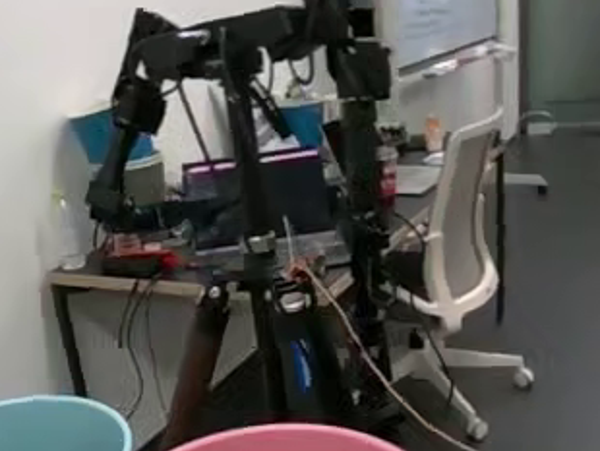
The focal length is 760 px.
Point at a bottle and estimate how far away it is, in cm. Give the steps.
Position in the image: (68, 250)
Opposite edges: (55, 190), (72, 269)
Apparent size = √((72 - 55)² + (269 - 190)²) = 81 px
Physical size ≈ 21.4 cm
Distance from the camera = focal length × physical size / apparent size = 760 × 21.4 / 81 = 200.8 cm
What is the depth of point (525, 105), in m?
6.36
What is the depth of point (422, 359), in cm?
243.6
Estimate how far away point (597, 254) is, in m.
3.52
